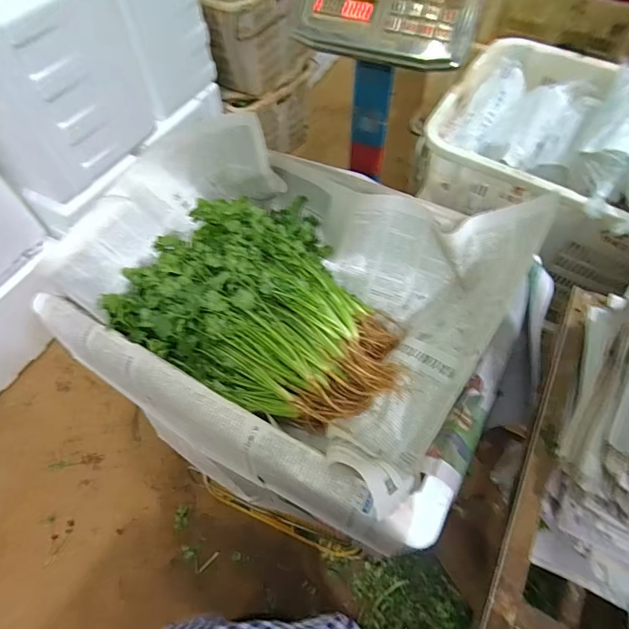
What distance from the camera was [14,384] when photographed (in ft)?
4.496

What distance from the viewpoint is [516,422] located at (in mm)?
650

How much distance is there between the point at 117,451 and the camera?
4.203 ft

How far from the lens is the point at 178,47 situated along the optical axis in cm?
135.7

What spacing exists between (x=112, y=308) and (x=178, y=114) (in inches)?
46.63

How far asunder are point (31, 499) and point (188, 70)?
1.464 m

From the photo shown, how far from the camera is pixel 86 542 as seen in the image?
1153 millimetres

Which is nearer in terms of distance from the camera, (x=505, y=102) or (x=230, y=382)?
(x=230, y=382)

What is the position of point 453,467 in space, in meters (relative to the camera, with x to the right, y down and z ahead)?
(0.149, 0.164, 0.441)

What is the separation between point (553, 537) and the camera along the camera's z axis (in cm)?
43.6

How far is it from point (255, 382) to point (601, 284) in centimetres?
75.0

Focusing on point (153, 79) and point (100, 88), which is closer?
point (100, 88)

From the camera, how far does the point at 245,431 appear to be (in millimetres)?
461

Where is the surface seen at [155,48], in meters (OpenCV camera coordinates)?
(-0.501, -0.837, 1.293)

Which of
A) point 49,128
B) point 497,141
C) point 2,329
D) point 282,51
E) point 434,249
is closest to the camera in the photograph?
point 434,249

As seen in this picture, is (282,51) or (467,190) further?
(282,51)

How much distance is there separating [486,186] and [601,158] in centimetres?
20.4

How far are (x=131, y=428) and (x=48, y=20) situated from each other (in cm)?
112.7

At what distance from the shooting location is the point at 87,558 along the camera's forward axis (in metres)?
1.131

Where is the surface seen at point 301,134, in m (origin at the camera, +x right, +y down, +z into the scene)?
(-0.065, -0.878, 2.000)

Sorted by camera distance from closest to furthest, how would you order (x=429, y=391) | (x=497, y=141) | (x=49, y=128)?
1. (x=429, y=391)
2. (x=497, y=141)
3. (x=49, y=128)

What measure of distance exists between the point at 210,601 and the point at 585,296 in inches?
44.83

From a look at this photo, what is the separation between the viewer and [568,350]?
54.3cm
